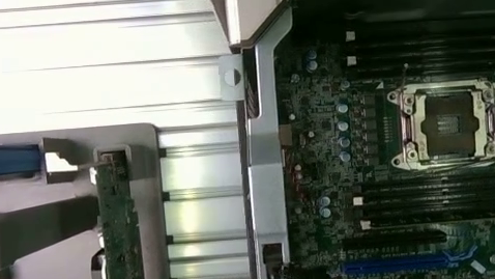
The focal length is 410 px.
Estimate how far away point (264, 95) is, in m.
0.22
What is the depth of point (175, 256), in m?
0.37
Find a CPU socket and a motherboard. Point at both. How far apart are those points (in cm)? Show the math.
CPU socket: at (447, 121), depth ≈ 35.0 cm
Motherboard: at (445, 155), depth ≈ 35.0 cm
Difference across the image ≈ 2.9 cm
Depth difference = 35.0 − 35.0 = 0.0 cm
Distance = √(difference across the image² + depth difference²) = √(2.9² + 0.0²) = 2.9 cm
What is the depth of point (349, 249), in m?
0.35
